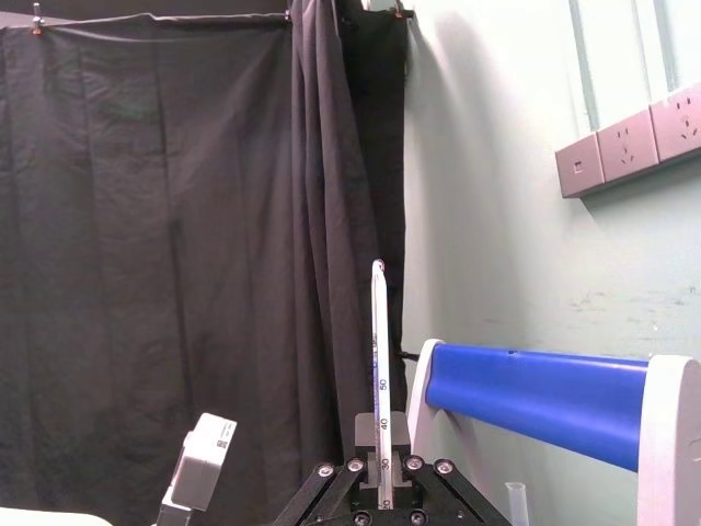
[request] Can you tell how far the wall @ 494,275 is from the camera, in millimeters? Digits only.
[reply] 997
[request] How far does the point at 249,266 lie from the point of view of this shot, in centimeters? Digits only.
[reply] 114.1
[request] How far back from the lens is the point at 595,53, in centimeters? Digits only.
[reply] 71.4
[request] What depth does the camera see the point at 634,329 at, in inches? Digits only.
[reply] 26.8
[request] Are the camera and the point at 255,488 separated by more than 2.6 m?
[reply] No
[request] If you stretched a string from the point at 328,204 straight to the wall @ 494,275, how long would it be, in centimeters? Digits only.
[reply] 41.5
